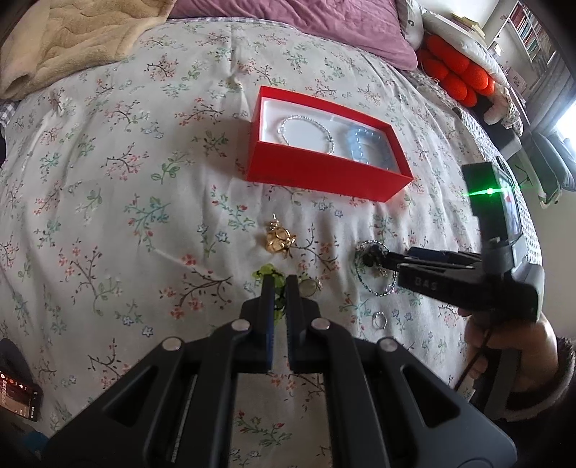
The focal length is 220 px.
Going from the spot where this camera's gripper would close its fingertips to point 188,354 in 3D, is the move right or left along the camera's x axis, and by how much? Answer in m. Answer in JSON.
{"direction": "left", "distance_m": 0.032}

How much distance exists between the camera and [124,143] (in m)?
0.192

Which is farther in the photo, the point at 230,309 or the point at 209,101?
the point at 209,101

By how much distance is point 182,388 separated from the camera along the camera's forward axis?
5.3 centimetres

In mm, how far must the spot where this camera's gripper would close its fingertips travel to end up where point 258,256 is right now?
62

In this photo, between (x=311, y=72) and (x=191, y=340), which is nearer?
(x=191, y=340)

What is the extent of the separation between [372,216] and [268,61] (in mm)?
297

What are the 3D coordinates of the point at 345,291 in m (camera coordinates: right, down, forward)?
(0.063, 0.061, 0.194)

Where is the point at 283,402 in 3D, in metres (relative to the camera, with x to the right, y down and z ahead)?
(0.004, 0.141, 0.136)

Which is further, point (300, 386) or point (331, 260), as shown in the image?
point (331, 260)

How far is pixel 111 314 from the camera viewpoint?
0.130 metres

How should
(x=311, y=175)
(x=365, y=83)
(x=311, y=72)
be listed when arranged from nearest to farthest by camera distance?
(x=311, y=175), (x=311, y=72), (x=365, y=83)

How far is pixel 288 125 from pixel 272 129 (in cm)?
2.2

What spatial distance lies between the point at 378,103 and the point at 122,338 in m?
0.518

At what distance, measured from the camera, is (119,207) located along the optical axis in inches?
6.59

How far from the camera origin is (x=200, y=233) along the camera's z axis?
0.178m

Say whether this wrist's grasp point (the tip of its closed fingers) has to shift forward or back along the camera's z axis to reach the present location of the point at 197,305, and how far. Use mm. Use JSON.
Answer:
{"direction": "forward", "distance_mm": 26}

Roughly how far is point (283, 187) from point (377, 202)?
12.4cm

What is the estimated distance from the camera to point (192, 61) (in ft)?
0.849

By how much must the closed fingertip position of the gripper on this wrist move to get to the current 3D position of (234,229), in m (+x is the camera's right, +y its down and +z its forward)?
(-0.038, -0.032, 0.060)

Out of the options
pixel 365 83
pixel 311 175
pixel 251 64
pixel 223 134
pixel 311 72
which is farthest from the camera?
pixel 365 83

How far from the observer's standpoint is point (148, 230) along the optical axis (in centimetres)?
16.7

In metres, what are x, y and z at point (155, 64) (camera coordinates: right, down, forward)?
(-0.197, -0.258, 0.242)

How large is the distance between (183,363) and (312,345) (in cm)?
4.6

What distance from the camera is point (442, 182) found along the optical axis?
1.069ft

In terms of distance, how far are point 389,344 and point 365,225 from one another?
0.607 ft

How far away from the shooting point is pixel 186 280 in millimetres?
161
